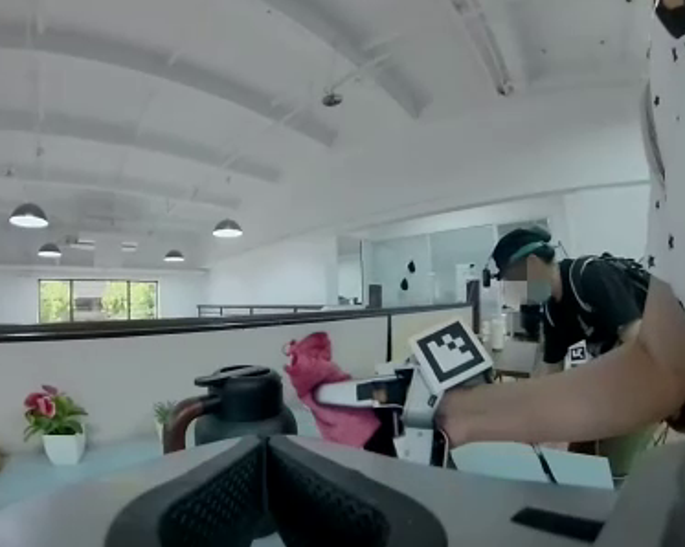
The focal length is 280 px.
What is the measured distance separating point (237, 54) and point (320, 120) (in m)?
1.639

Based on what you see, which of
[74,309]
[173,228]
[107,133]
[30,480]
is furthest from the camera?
[173,228]

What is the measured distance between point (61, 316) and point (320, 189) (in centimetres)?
560.0

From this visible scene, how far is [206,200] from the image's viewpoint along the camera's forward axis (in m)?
5.123

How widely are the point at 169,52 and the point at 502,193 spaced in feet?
13.403

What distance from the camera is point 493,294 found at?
188.56 inches

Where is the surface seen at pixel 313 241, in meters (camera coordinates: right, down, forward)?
(-0.516, -0.587, 5.050)

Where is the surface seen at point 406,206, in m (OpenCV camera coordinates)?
(0.918, -0.940, 4.029)

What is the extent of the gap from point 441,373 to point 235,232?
4.508m

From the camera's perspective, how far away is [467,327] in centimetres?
29.3

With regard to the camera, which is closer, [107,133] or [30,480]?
[30,480]

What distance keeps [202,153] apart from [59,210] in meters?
3.249

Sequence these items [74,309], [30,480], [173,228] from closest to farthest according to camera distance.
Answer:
1. [30,480]
2. [74,309]
3. [173,228]

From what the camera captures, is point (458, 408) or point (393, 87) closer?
point (458, 408)

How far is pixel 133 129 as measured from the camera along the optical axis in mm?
3152

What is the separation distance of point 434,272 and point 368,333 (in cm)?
448.7

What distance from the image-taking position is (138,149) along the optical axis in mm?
3271

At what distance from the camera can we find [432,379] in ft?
0.869

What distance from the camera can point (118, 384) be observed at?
42.5 cm

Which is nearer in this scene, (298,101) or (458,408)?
(458,408)

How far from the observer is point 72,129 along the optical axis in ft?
8.060

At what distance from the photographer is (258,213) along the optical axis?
5569mm

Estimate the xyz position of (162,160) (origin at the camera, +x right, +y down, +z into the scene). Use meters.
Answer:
(-2.889, -2.012, 3.878)
